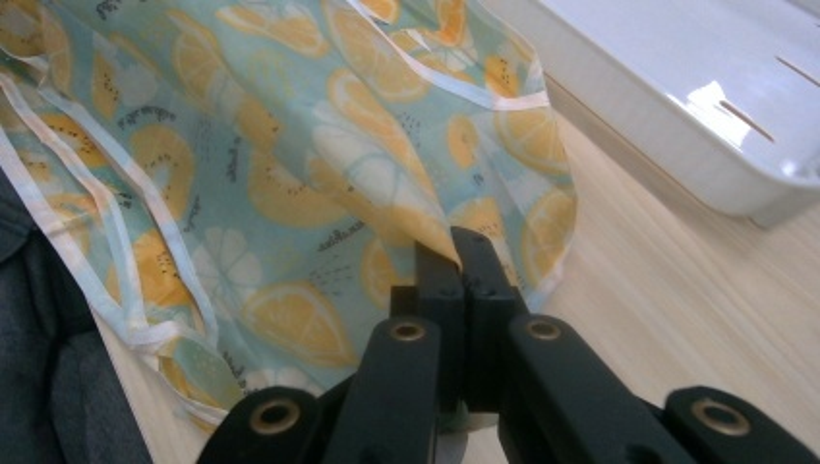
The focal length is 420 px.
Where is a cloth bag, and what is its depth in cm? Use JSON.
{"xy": [186, 174], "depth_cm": 17.8}
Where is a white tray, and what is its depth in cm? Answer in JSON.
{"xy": [693, 72], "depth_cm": 25.5}
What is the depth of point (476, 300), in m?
0.08
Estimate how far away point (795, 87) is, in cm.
25.4
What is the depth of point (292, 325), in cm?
15.2
